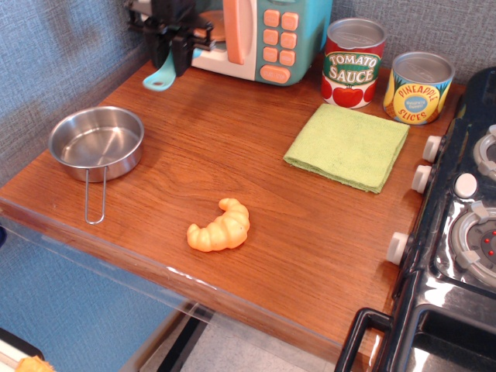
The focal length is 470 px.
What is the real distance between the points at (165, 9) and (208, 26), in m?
0.05
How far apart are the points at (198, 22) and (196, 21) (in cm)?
0.3
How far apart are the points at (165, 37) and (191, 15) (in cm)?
3.8
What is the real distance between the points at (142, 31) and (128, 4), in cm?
3.1
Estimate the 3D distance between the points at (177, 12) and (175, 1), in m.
0.01
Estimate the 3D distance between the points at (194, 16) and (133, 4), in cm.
7.0
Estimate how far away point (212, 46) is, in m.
0.50
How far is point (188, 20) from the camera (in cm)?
48.5
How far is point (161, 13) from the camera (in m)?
0.48
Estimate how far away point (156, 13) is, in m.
0.48
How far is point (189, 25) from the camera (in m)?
0.48
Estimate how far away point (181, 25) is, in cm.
48.1
